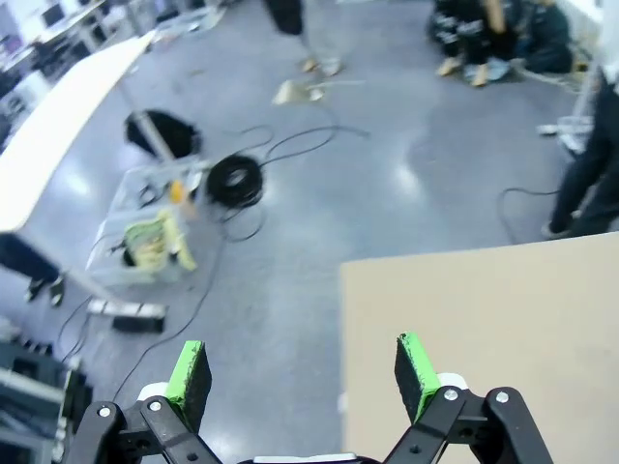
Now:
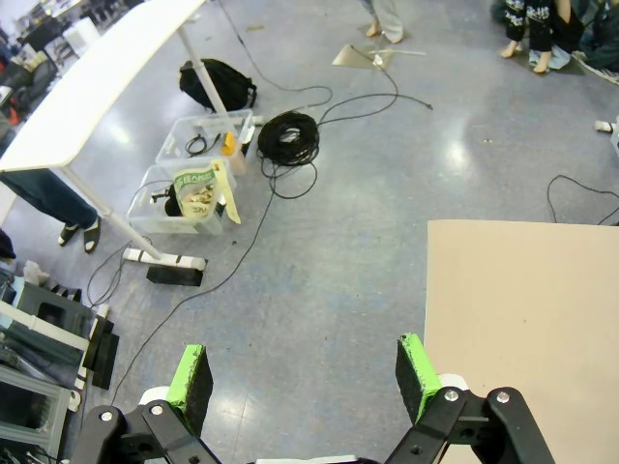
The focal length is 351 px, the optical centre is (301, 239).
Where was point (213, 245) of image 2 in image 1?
[171, 292]
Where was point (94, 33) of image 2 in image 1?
[44, 86]
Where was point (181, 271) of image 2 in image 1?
[143, 320]
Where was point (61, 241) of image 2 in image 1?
[28, 298]
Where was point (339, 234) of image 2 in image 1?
[292, 270]
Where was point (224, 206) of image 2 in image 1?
[177, 254]
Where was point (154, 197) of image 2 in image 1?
[112, 249]
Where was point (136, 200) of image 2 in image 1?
[95, 253]
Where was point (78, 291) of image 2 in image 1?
[49, 345]
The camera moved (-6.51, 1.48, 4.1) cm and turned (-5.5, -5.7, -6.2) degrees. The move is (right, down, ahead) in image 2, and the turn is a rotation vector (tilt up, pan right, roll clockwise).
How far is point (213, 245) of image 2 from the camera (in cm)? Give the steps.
In image 1: (171, 292)
Lens distortion: too large to triangulate
Estimated depth: about 179.4 cm
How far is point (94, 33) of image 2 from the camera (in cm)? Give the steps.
In image 1: (44, 86)
Lens distortion: too large to triangulate
Estimated depth: about 377.1 cm
